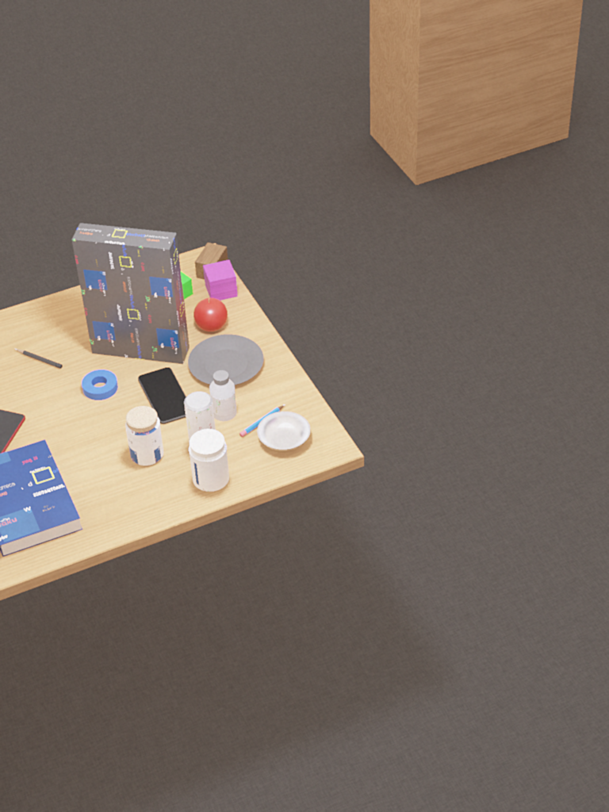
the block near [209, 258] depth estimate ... 3.28m
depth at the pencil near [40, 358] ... 3.12m
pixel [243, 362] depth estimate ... 3.10m
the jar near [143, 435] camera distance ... 2.84m
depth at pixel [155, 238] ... 2.92m
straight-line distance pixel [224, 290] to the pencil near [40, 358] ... 0.42m
